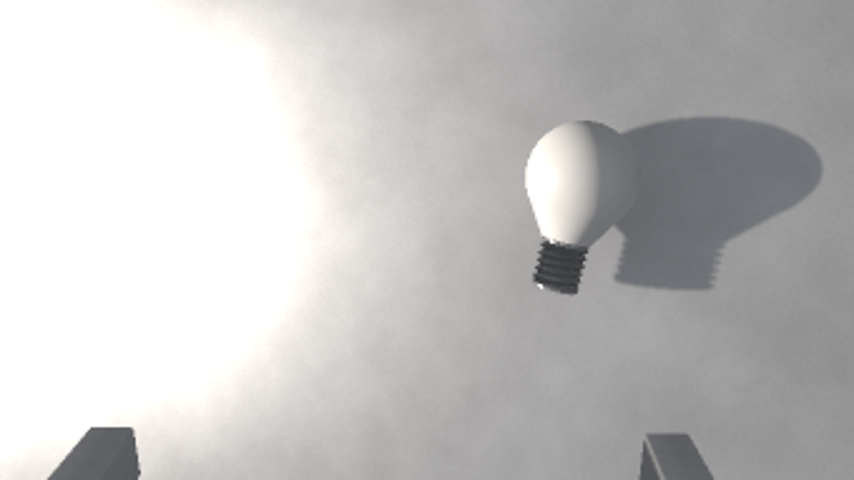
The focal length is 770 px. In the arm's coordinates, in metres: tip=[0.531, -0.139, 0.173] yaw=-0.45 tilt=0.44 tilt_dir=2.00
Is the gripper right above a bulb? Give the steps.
Bulb: at (578, 197)
Spot straight below the gripper: (571, 311)
Offset right in the picture ~ 0.008 m
Offset up in the picture ~ 0.043 m
Picture right, in the arm's axes = (cos(yaw), sin(yaw)) = (cos(-0.45), sin(-0.45)) = (0.900, -0.435)
Picture up, in the arm's axes = (-sin(yaw), cos(yaw)) = (0.435, 0.900)
Move = offset right * picture right + offset up * picture up = 0.008 * (0.900, -0.435) + 0.043 * (0.435, 0.900) = (0.026, 0.035) m
Goal = tip + move = (0.531, -0.139) + (0.026, 0.035) = (0.557, -0.104) m
Length of the move = sqrt(0.026**2 + 0.035**2) = 0.044 m
Lined up (within 0.02 m)? 0.044 >= 0.02, so no
